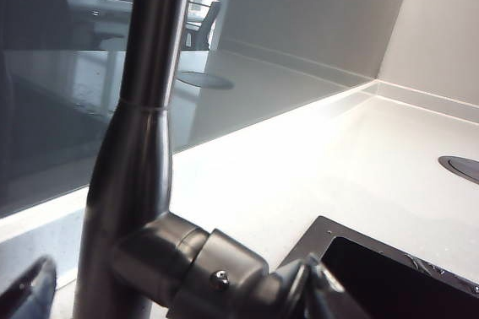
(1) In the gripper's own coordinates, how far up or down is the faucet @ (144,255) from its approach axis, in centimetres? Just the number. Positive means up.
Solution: -5.9
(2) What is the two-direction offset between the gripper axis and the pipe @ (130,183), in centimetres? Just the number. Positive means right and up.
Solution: [-3.1, -3.3]
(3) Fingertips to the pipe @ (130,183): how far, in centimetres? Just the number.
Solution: 8.7
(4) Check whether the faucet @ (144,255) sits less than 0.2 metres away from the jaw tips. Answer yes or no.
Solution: yes
